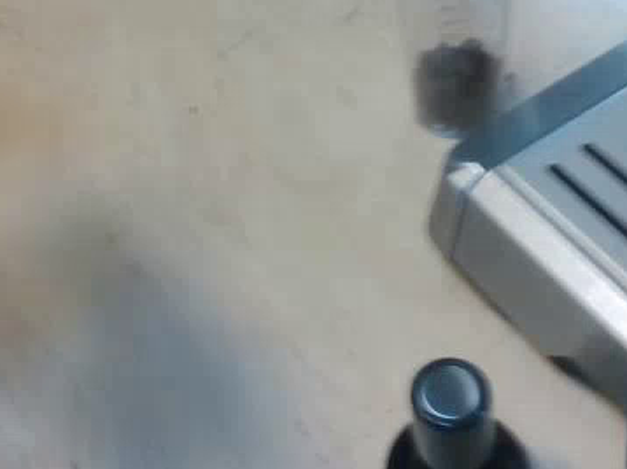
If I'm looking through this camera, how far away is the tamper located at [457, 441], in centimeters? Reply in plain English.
From where the picture was taken, the tamper located at [457, 441] is about 32.7 cm away.
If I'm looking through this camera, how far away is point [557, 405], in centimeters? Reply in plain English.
From where the picture was taken, point [557, 405] is about 39.3 cm away.
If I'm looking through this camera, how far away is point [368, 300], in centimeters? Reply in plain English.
From where the picture was taken, point [368, 300] is about 43.2 cm away.
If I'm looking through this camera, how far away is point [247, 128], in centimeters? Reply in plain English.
From where the picture was taken, point [247, 128] is about 49.8 cm away.
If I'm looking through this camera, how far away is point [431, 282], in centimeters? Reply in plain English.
From where the picture was taken, point [431, 282] is about 43.3 cm away.
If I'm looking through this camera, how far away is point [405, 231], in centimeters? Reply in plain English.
From where the picture was taken, point [405, 231] is about 44.9 cm away.
